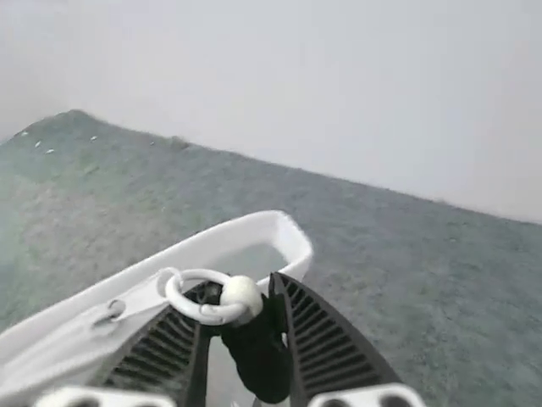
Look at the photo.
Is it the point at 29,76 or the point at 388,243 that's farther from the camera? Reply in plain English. It would be the point at 29,76.
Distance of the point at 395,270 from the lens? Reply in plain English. About 0.399m.
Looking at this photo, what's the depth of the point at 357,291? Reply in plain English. Approximately 0.383m.
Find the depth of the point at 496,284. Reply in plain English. Approximately 0.374m.
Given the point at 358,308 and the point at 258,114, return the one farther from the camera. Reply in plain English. Looks like the point at 258,114.
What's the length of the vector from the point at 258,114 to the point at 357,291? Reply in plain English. They're about 0.280m apart.
